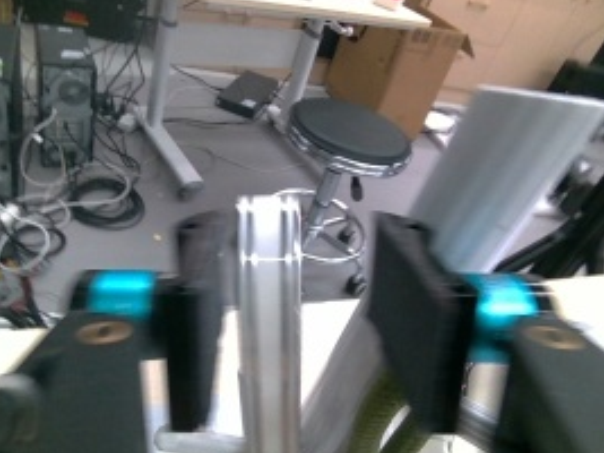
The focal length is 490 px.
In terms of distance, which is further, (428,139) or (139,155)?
(428,139)

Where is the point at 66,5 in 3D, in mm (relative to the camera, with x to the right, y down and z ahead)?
(-1123, -1053, 2238)

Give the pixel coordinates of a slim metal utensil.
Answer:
[270, 300]

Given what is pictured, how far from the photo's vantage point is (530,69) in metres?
3.077

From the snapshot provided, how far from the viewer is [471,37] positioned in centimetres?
280.4

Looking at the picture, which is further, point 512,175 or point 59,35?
point 59,35

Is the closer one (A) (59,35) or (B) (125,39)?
(A) (59,35)

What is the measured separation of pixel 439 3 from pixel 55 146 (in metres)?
2.087

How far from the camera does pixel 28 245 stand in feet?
3.906

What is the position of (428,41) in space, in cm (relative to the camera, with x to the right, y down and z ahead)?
(52.3, -77.3, 212.7)

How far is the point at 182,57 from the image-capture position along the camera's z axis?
1.694 m

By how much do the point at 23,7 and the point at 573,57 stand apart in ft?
10.053

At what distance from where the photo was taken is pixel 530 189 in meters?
0.088

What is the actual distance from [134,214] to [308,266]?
538 millimetres

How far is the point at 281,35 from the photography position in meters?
1.846

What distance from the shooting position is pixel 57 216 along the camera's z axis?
4.333 feet

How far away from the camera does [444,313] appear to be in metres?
0.073

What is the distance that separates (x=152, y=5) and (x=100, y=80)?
0.590 metres
